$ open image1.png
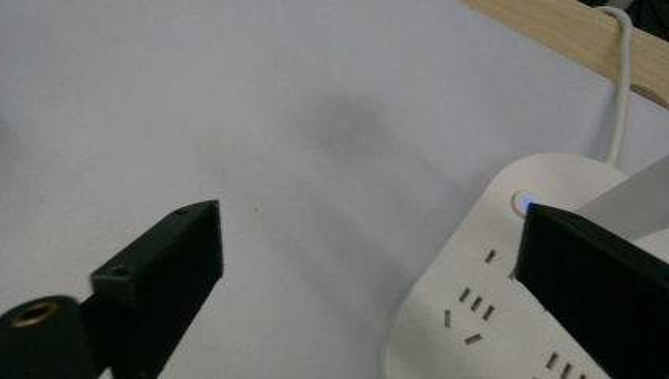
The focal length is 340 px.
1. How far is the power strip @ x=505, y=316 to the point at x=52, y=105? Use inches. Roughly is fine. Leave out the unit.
13
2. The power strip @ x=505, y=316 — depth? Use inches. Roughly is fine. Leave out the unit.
6
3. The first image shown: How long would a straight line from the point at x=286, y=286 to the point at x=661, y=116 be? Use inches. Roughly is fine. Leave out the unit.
11
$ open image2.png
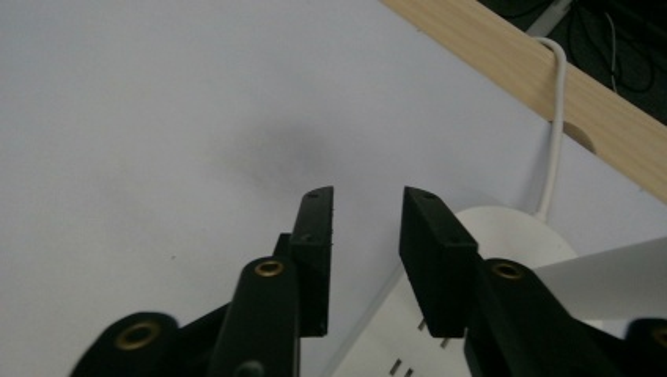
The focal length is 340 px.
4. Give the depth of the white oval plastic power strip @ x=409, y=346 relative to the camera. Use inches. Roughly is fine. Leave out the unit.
6
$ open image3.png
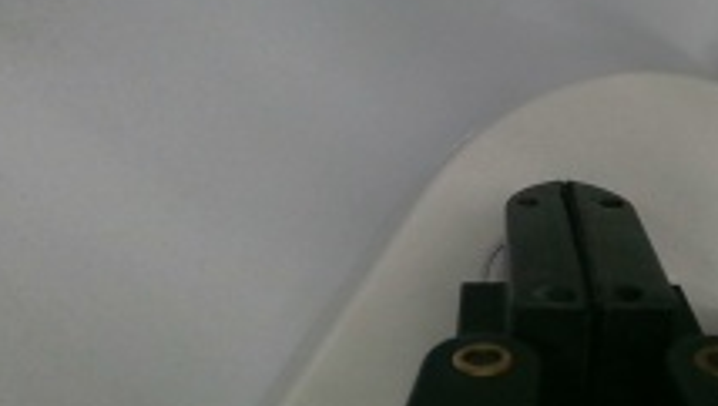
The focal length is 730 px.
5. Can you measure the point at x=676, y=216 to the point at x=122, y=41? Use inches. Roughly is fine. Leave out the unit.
4
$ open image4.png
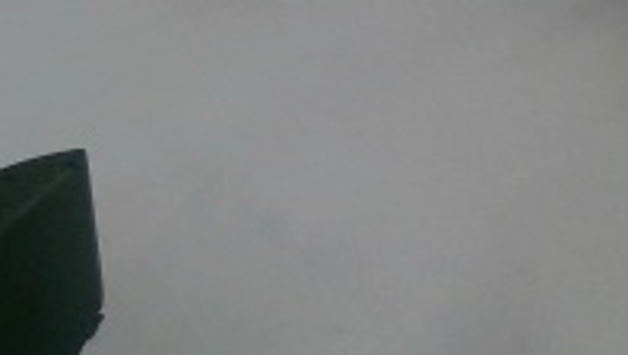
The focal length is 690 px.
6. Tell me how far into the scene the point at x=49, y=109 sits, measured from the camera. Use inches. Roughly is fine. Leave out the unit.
9
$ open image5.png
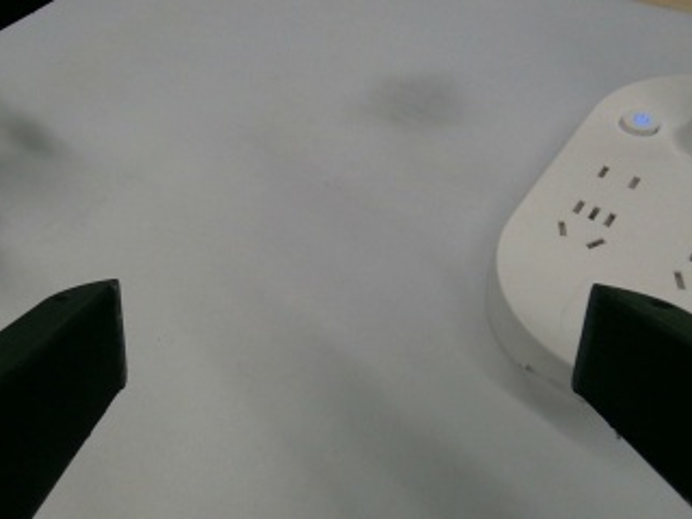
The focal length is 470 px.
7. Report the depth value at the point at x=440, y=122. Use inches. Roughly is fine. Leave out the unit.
11
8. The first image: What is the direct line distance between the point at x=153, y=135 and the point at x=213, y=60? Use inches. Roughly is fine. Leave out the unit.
3
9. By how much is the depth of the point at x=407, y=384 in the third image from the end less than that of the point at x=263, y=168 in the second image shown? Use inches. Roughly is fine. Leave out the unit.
4
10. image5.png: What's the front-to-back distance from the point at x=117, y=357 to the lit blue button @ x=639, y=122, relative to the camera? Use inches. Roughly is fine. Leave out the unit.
6
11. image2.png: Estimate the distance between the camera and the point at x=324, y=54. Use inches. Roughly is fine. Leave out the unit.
10
